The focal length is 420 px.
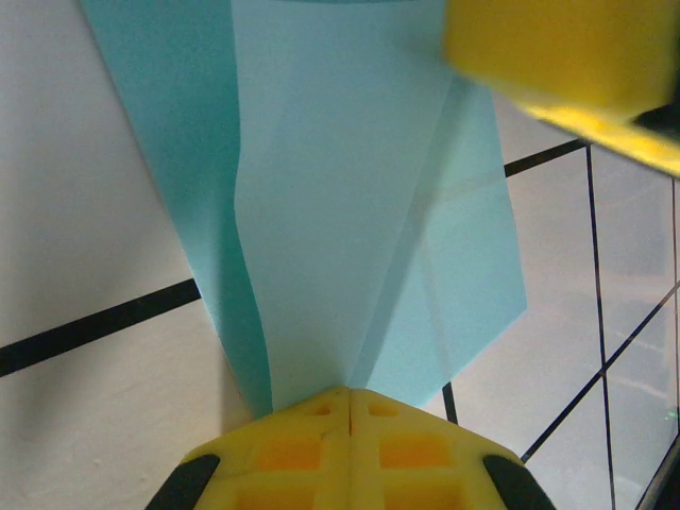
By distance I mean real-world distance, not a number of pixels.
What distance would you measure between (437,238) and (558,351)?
8.5 cm

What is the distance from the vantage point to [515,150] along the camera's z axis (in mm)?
131

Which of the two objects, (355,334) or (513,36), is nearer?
(513,36)

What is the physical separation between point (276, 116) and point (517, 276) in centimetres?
9.7

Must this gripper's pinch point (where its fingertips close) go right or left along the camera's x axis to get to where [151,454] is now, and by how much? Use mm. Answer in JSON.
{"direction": "left", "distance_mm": 33}

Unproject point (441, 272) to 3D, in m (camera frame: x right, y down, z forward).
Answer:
(0.028, 0.004, 0.114)

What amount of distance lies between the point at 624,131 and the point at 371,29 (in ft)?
0.187

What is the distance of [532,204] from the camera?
14.0 cm

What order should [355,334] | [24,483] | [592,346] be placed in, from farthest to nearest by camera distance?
[592,346] > [355,334] > [24,483]

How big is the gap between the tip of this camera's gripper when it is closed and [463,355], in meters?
0.046

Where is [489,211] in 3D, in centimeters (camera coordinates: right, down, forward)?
(4.5, -1.4, 12.5)

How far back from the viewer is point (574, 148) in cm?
15.5

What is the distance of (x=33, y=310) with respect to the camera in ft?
0.197

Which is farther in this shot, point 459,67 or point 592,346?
point 592,346

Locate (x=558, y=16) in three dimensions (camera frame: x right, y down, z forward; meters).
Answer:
(0.033, -0.037, 0.063)

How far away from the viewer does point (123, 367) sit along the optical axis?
6.8cm

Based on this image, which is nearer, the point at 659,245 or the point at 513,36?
the point at 513,36

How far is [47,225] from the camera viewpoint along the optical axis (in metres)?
0.060

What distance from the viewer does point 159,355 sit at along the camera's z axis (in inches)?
2.80

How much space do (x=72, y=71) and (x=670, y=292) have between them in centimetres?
29.4

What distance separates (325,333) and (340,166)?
1.43 inches

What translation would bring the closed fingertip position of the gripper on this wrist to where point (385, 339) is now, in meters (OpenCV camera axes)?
(0.010, -0.014, 0.009)

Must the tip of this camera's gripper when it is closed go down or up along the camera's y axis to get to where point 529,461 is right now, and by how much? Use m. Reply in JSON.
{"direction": "down", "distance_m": 0.040}

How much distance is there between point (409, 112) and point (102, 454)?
9.4 cm

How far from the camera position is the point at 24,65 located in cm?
5.7

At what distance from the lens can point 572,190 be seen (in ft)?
0.512

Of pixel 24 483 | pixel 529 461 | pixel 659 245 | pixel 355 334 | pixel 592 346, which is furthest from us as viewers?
pixel 659 245
